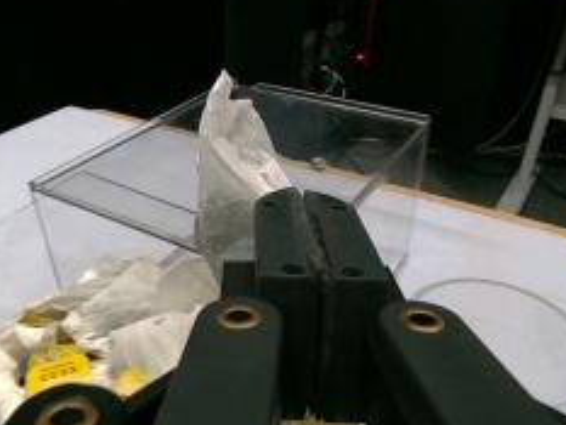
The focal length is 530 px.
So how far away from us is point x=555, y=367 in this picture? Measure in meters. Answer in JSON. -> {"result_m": 0.217}
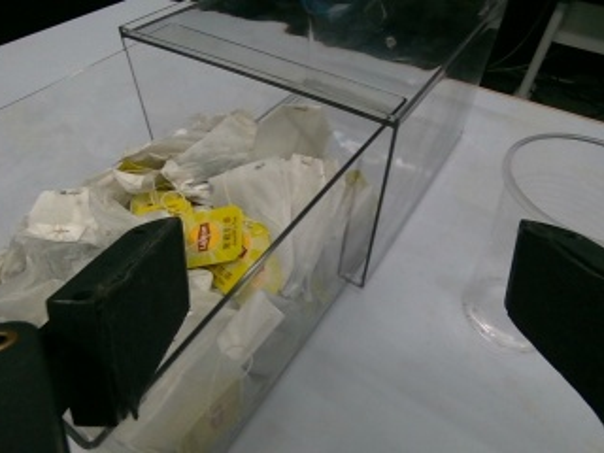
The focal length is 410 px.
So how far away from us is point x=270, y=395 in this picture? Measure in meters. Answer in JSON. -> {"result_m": 0.194}
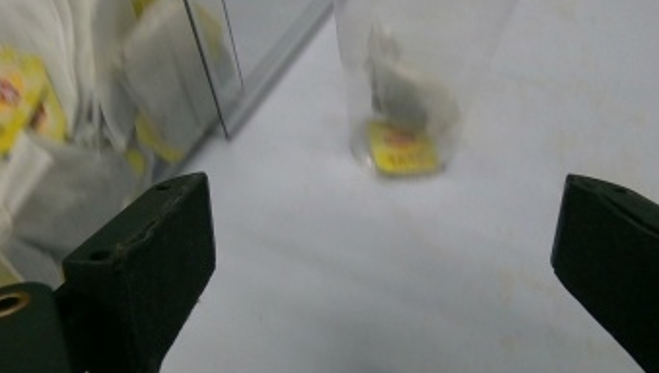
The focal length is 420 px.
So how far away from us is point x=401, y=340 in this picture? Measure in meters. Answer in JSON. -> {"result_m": 0.144}
